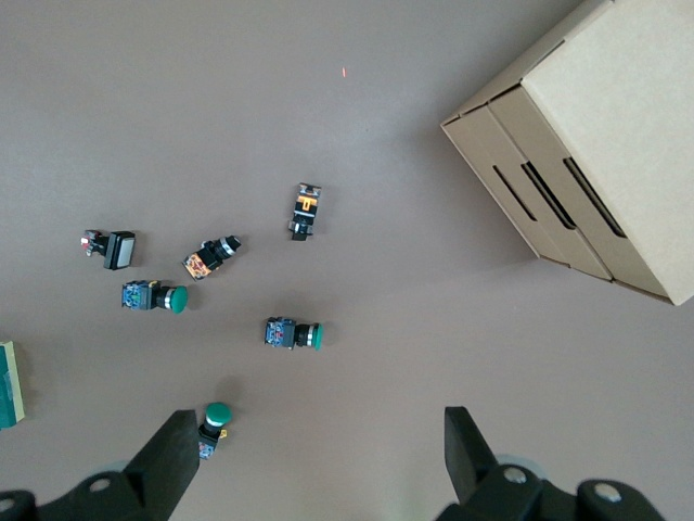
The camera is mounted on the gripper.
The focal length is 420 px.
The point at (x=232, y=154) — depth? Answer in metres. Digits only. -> 0.568
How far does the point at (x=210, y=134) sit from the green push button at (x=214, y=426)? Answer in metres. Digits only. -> 0.412
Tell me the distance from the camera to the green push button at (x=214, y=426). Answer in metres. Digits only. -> 0.605
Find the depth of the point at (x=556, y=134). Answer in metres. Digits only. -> 0.338
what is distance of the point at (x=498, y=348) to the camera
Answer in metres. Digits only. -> 0.639
